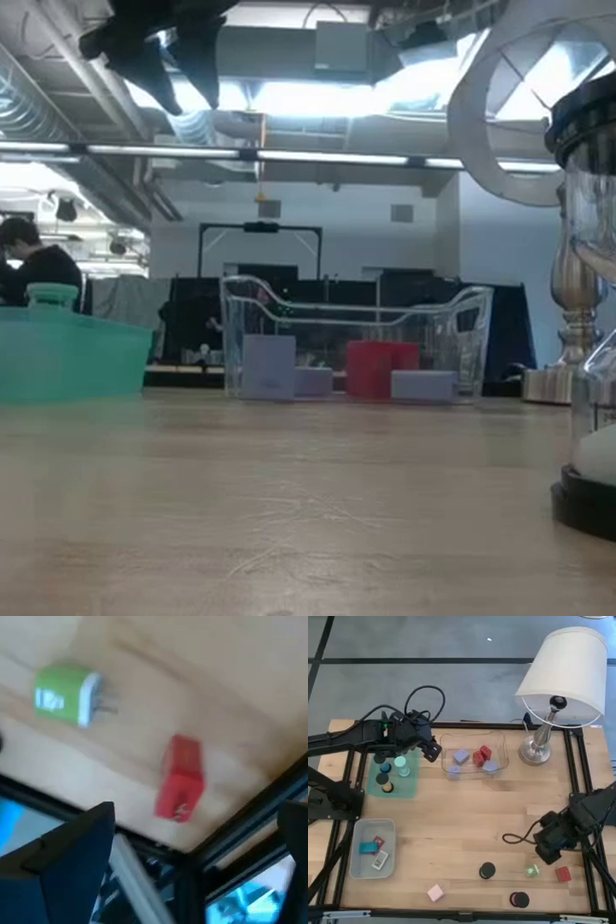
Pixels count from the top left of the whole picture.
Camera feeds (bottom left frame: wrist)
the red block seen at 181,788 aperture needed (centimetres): 3.1
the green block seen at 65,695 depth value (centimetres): 18.8
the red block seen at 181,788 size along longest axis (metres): 0.070
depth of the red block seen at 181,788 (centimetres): 21.2
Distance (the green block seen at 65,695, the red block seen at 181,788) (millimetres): 103
